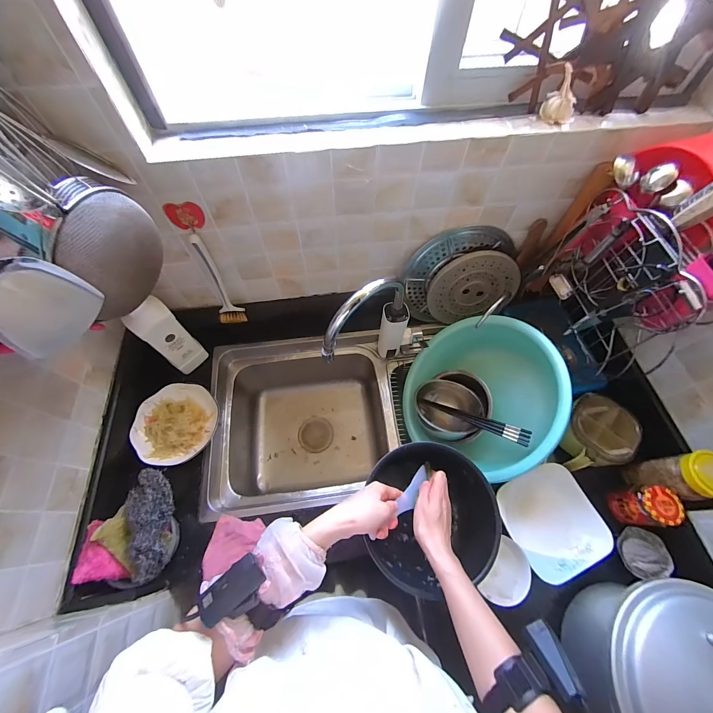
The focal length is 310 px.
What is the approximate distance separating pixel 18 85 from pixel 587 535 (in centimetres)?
114.5

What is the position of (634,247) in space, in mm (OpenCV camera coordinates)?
(471, -184, 526)

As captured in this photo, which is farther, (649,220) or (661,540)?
(661,540)

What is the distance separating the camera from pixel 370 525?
1.434 ft

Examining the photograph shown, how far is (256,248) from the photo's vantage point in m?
0.65

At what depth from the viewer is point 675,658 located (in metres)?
0.42

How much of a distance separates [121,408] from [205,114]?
0.61 m

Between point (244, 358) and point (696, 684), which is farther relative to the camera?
point (244, 358)

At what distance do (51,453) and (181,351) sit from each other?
11.47 inches

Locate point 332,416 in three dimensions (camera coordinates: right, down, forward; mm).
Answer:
(-78, 194, 998)

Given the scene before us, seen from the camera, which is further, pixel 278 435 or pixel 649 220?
pixel 278 435

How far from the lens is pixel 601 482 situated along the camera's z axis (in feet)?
2.25

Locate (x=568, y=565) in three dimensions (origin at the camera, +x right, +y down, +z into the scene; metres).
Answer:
(0.416, 0.409, 0.611)

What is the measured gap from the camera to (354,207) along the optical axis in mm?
594

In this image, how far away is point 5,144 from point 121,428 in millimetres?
544

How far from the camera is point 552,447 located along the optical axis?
58.0cm

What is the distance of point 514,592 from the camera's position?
1.861 ft

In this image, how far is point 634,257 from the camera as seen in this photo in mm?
531

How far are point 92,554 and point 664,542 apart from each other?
1072 millimetres

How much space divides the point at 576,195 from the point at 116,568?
1.12 meters

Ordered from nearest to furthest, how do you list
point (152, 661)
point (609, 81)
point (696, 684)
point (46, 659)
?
point (152, 661)
point (46, 659)
point (696, 684)
point (609, 81)

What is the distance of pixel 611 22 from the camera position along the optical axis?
450 mm

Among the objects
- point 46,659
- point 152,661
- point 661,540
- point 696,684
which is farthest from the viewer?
point 661,540
